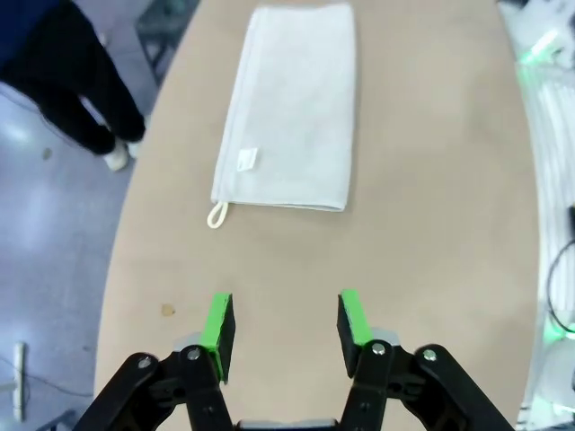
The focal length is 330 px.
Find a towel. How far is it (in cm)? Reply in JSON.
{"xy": [284, 156], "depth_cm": 42.2}
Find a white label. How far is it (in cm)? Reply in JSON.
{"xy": [246, 159], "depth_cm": 42.4}
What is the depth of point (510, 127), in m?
0.410
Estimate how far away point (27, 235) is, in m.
1.411
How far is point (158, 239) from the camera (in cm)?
40.9
